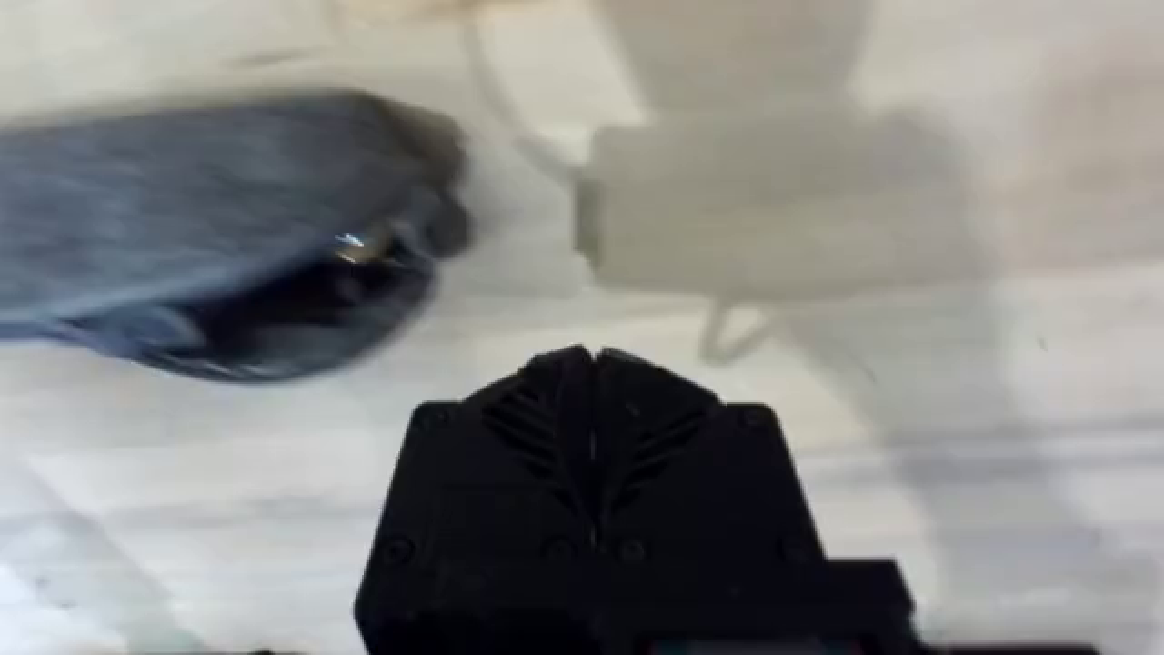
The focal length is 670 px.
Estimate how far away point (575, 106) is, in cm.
24.7
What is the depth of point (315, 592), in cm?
43.0
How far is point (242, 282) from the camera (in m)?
0.205
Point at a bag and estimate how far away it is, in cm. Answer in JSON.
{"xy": [228, 233], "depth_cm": 20.4}
